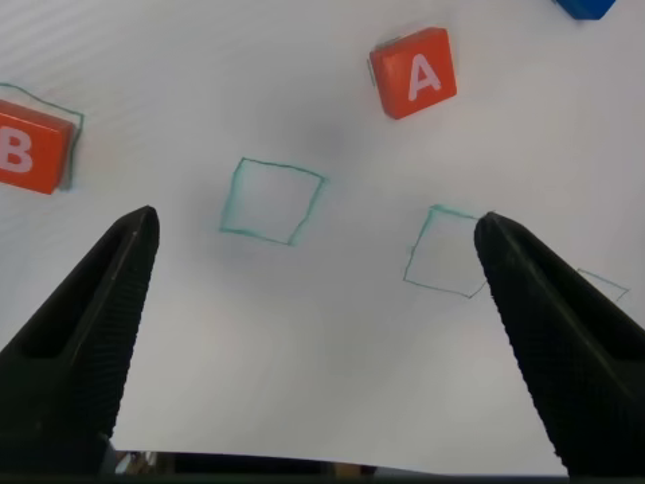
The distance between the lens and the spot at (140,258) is 11 cm.
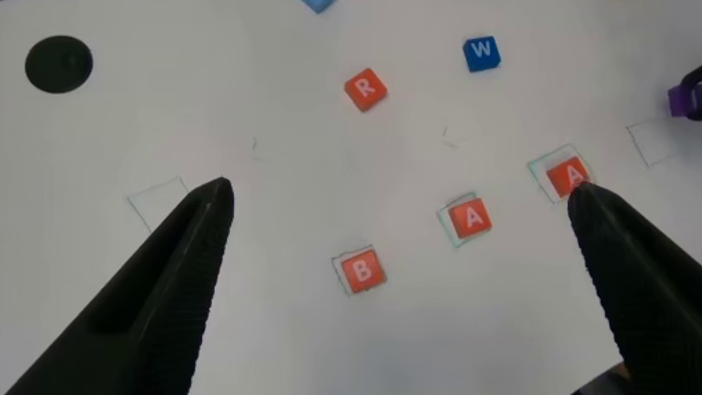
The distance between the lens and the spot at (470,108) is 45 cm.
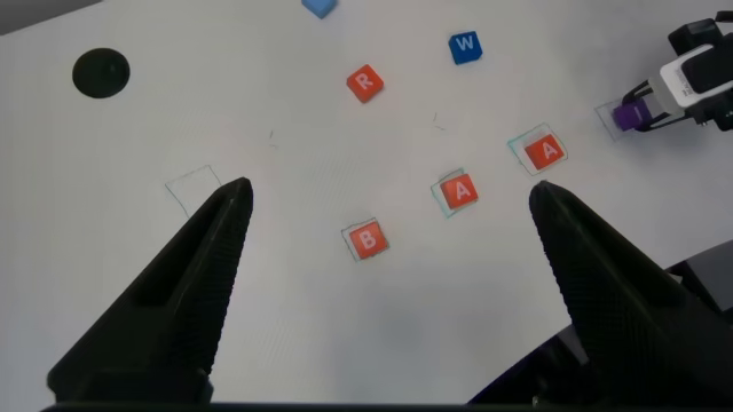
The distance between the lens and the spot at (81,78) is 40 cm.
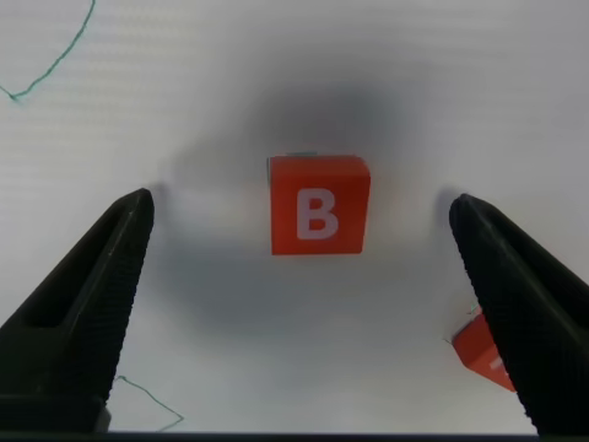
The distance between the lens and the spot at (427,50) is 12 cm.
